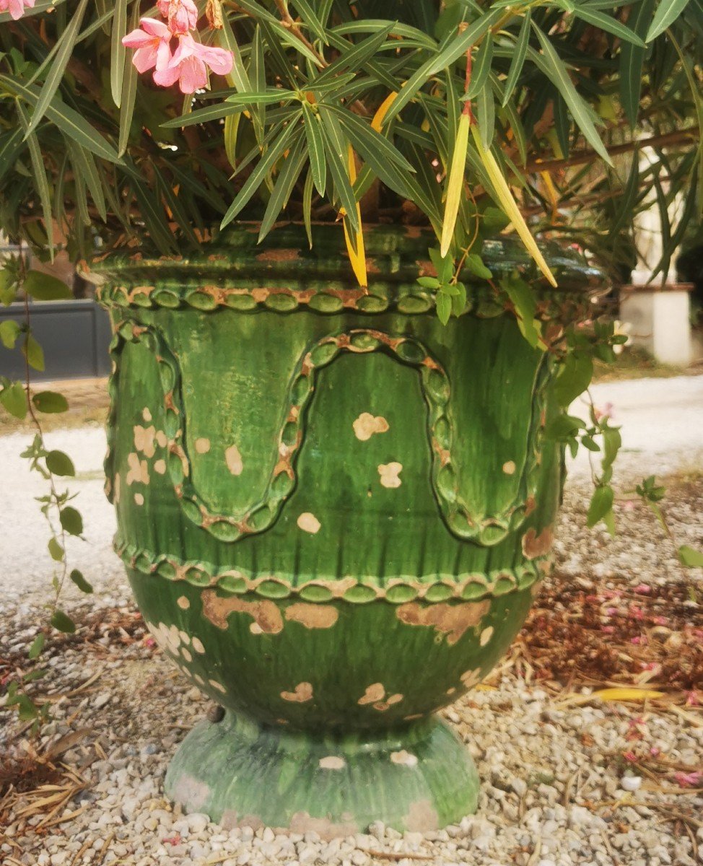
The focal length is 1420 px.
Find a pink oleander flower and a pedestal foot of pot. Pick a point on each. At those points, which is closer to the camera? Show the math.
Pink oleander flower: at (195, 64), depth ~ 114.0 cm
Pedestal foot of pot: at (324, 776), depth ~ 179.9 cm
Depths: 114.0 < 179.9
Closer: pink oleander flower
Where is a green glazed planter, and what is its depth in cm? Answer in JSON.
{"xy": [328, 512], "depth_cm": 163.1}
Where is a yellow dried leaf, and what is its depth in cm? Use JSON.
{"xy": [511, 206], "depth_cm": 131.7}
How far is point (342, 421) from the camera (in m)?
1.624
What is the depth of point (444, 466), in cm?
164.4
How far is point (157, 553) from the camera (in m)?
1.737
